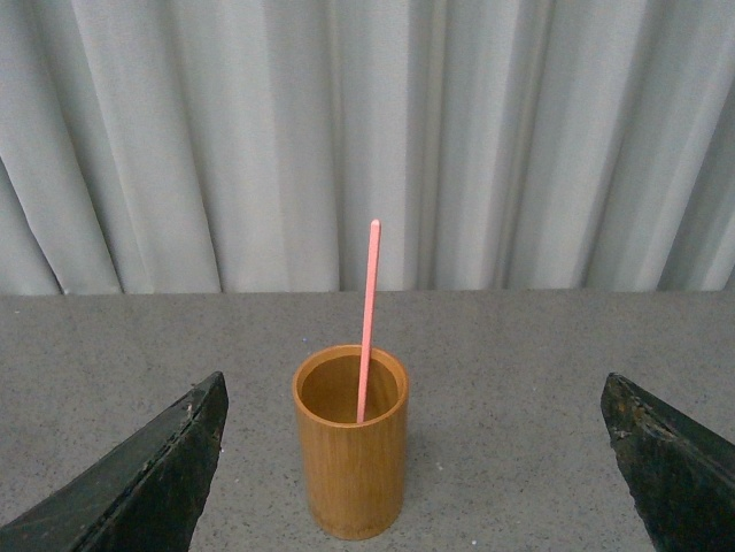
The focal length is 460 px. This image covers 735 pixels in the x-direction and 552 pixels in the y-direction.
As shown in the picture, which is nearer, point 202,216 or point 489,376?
point 489,376

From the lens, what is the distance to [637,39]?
508 mm

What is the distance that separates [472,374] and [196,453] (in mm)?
456

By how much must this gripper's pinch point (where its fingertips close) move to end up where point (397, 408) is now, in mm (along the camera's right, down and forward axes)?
(12, 61, 198)

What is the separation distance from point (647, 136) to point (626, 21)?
15.4 centimetres

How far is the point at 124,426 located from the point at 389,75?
0.468m

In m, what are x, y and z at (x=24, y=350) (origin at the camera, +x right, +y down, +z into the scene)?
(-0.416, 0.083, 0.548)

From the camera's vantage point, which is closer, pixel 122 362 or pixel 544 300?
pixel 122 362

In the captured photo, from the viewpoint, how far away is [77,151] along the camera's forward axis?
22.58 inches

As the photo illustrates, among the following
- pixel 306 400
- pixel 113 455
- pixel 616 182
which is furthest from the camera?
pixel 616 182

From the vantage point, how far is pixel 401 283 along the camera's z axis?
2.171ft

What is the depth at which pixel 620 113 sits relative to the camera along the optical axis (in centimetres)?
55.1

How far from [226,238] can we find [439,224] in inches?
11.93

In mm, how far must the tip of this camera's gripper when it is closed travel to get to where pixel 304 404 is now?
237

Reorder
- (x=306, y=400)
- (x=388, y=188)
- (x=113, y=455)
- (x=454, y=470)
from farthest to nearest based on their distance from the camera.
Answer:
1. (x=388, y=188)
2. (x=454, y=470)
3. (x=306, y=400)
4. (x=113, y=455)

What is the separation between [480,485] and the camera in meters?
0.390

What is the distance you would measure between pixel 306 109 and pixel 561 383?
1.383 feet

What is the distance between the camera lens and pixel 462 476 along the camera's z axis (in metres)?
0.397

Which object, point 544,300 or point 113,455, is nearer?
point 113,455

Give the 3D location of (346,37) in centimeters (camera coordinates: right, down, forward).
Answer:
(-2.5, -28.2, 52.5)

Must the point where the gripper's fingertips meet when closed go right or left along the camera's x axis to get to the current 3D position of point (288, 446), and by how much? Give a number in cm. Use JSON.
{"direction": "left", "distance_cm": 8.2}

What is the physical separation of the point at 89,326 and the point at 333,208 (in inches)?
13.90

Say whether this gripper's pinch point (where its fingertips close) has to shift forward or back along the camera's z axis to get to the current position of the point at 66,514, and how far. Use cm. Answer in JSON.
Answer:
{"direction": "back", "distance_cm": 3.9}

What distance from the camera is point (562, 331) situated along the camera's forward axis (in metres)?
0.578

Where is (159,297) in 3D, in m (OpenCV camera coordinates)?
(-0.296, 0.022, 0.645)

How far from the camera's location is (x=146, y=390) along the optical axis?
19.29 inches

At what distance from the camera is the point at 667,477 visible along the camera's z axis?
80 mm
